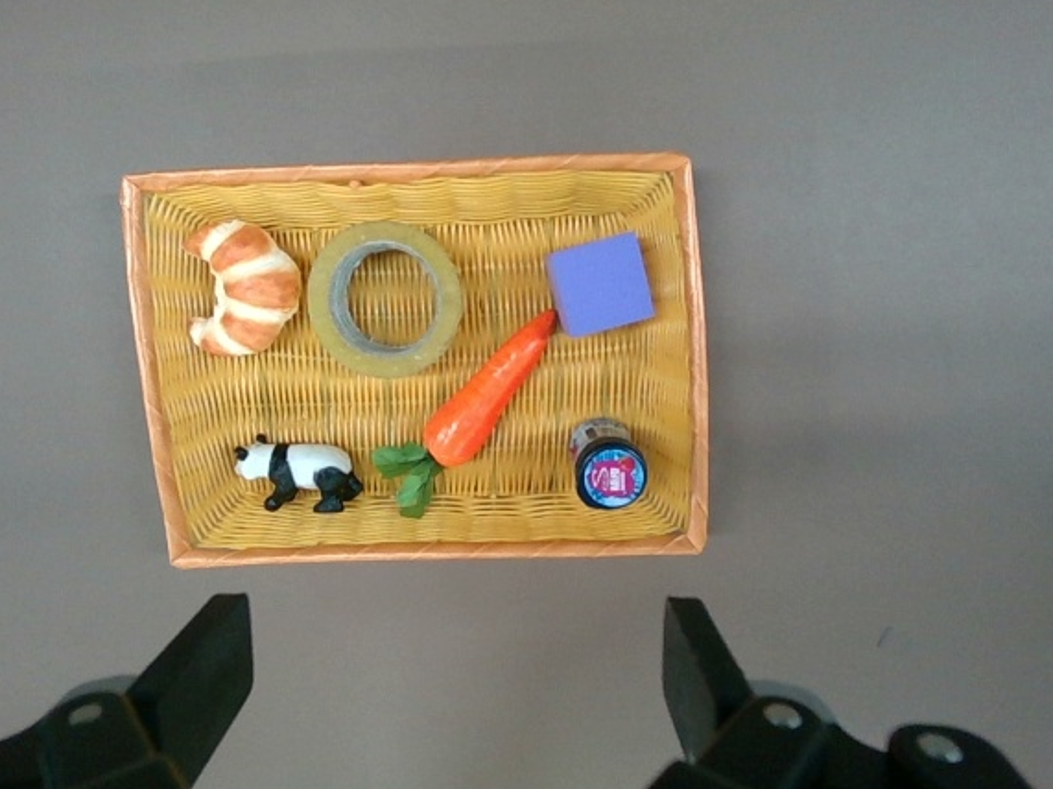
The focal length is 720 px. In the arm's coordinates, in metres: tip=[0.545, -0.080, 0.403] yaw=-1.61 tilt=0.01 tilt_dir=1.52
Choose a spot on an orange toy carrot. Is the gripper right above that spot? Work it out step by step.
Orange toy carrot: pixel (456, 432)
Going straight down, the gripper lands at: (493, 412)
Gap right in the image ≈ -0.027 m
Gap up in the image ≈ -0.014 m
Image right, in the arm's axes = (cos(yaw), sin(yaw)) = (cos(-1.61), sin(-1.61)) = (-0.039, -0.999)
Image up, in the arm's axes = (-sin(yaw), cos(yaw)) = (0.999, -0.039)
Move = gap right · image right + gap up · image up = -0.027 · (-0.039, -0.999) + (-0.014) · (0.999, -0.039) = (-0.013, 0.028) m
Goal = tip + move = (0.545, -0.080) + (-0.013, 0.028) = (0.532, -0.052) m
Distance to move = √((-0.013)² + 0.028²) = 0.031 m
Lined up (within 0.02 m)? 0.031 ≥ 0.02, so no
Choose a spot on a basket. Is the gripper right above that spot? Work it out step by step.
Basket: pixel (502, 214)
Going straight down, the gripper lands at: (493, 412)
Gap right in the image ≈ 0.009 m
Gap up in the image ≈ 0.145 m
Image right, in the arm's axes = (cos(yaw), sin(yaw)) = (cos(-1.61), sin(-1.61)) = (-0.039, -0.999)
Image up, in the arm's axes = (-sin(yaw), cos(yaw)) = (0.999, -0.039)
Move = gap right · image right + gap up · image up = 0.009 · (-0.039, -0.999) + 0.145 · (0.999, -0.039) = (0.145, -0.015) m
Goal = tip + move = (0.545, -0.080) + (0.145, -0.015) = (0.690, -0.095) m
Distance to move = √(0.145² + (-0.015)²) = 0.146 m
Lined up (within 0.02 m)? 0.146 ≥ 0.02, so no
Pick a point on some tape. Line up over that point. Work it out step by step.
Tape: pixel (388, 362)
Going straight down, the gripper lands at: (493, 412)
Gap right in the image ≈ -0.074 m
Gap up in the image ≈ 0.039 m
Image right, in the arm's axes = (cos(yaw), sin(yaw)) = (cos(-1.61), sin(-1.61)) = (-0.039, -0.999)
Image up, in the arm's axes = (-sin(yaw), cos(yaw)) = (0.999, -0.039)
Move = gap right · image right + gap up · image up = -0.074 · (-0.039, -0.999) + 0.039 · (0.999, -0.039) = (0.042, 0.072) m
Goal = tip + move = (0.545, -0.080) + (0.042, 0.072) = (0.587, -0.008) m
Distance to move = √(0.042² + 0.072²) = 0.083 m
Lined up to begin with (within 0.02 m)? 0.083 ≥ 0.02, so no
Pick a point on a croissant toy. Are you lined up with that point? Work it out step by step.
Croissant toy: pixel (257, 275)
Going straight down, the gripper lands at: (493, 412)
Gap right in the image ≈ -0.165 m
Gap up in the image ≈ 0.103 m
Image right, in the arm's axes = (cos(yaw), sin(yaw)) = (cos(-1.61), sin(-1.61)) = (-0.039, -0.999)
Image up, in the arm's axes = (-sin(yaw), cos(yaw)) = (0.999, -0.039)
Move = gap right · image right + gap up · image up = -0.165 · (-0.039, -0.999) + 0.103 · (0.999, -0.039) = (0.109, 0.161) m
Goal = tip + move = (0.545, -0.080) + (0.109, 0.161) = (0.654, 0.081) m
Distance to move = √(0.109² + 0.161²) = 0.194 m
Lined up (within 0.02 m)? 0.194 ≥ 0.02, so no
